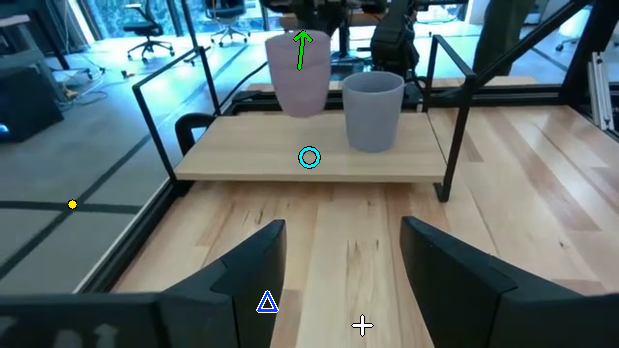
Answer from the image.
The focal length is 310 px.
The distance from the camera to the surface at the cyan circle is 0.479 m.
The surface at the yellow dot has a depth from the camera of 1.804 m.
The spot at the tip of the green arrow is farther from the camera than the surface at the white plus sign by 0.085 m.
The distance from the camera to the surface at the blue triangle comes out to 0.080 m.
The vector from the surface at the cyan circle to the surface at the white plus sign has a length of 0.252 m.
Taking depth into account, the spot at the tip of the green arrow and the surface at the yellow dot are 2.008 m apart.
